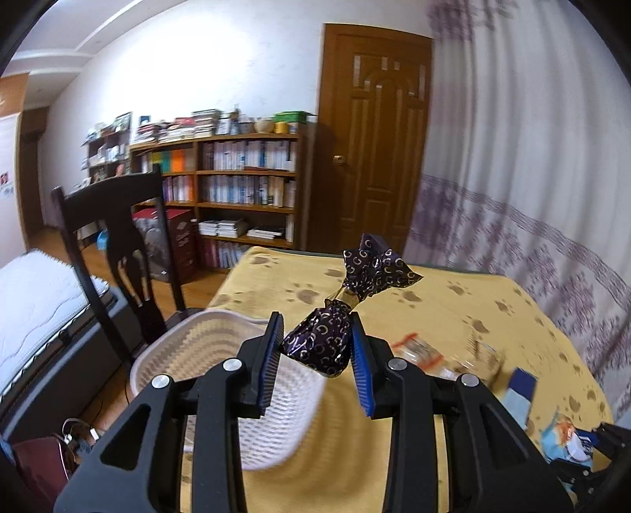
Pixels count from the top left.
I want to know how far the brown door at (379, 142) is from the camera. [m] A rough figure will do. 1.60 meters
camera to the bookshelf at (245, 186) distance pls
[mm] 1705 millimeters
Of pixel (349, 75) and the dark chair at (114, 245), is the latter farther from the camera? No
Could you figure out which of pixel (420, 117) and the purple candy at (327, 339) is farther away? Pixel (420, 117)
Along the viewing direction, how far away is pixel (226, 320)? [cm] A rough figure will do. 27 centimeters
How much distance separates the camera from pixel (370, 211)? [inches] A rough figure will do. 72 inches
